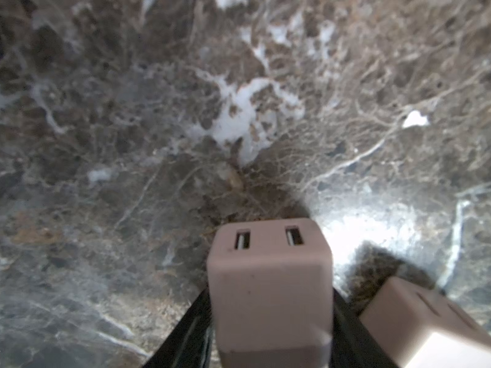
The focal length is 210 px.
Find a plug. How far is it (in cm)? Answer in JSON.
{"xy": [269, 259], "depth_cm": 6.3}
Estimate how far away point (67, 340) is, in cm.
9.9
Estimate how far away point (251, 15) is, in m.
0.063
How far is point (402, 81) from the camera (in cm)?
7.1
